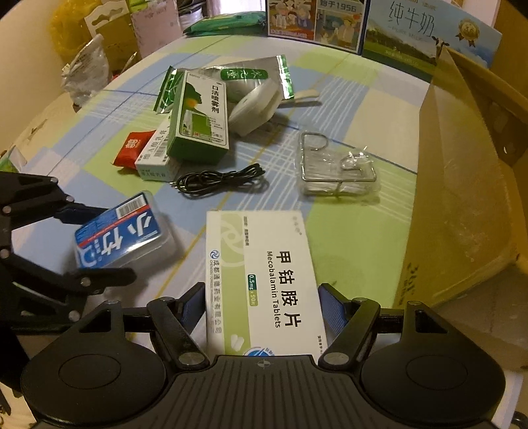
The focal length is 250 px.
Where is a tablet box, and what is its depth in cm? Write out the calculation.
Pixel: (264, 280)
Edge pixels: (206, 284), (316, 284)
Size in pixels = 316 - 206 = 110 px
Real size ≈ 6.0 cm
Depth = focal length × real size / size in pixels = 250 × 6.0 / 110 = 13.6 cm
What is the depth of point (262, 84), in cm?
24.3
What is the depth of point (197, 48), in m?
0.43
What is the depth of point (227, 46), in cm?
42.6
